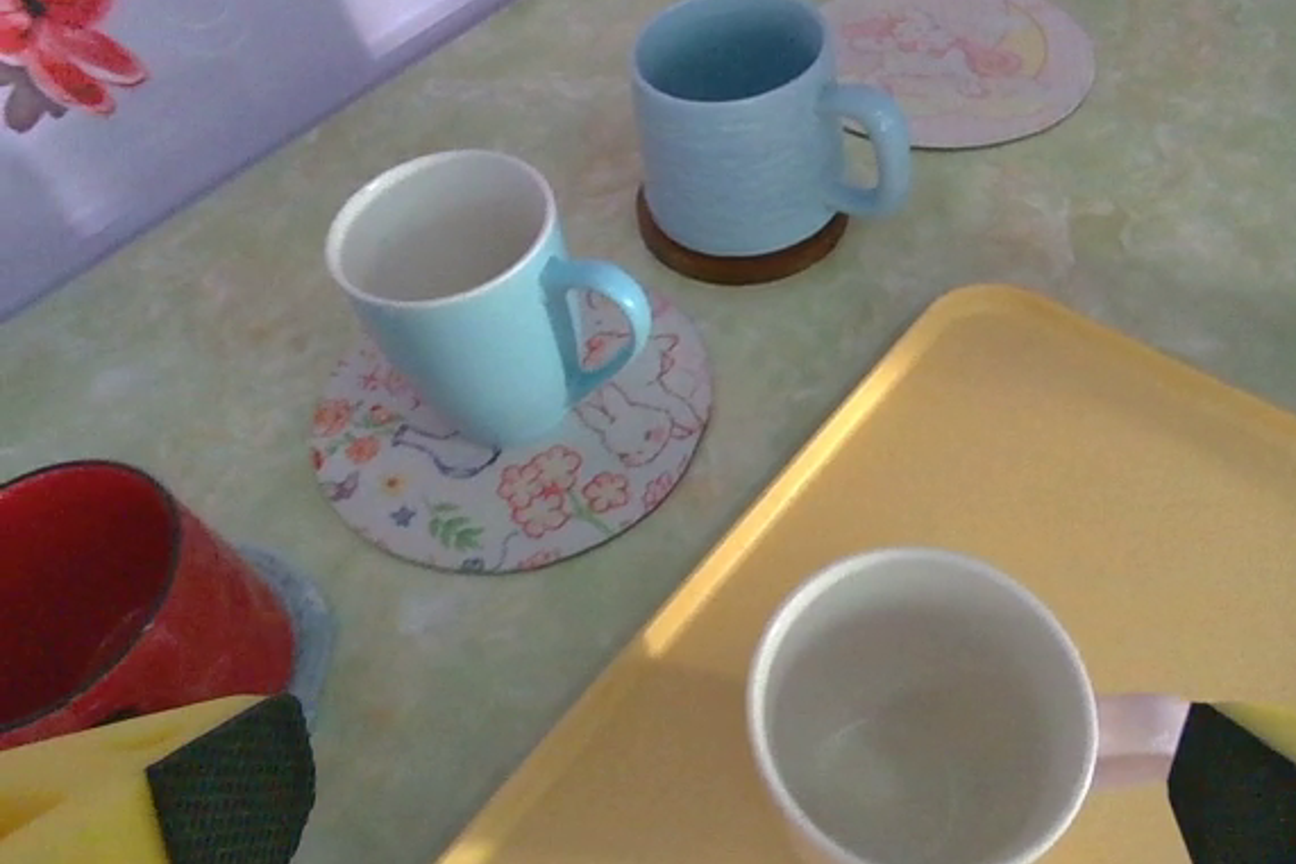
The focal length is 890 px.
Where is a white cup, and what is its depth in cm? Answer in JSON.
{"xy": [920, 713], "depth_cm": 29.4}
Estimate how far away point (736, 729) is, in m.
0.309
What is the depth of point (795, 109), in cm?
37.6
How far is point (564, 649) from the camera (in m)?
0.334
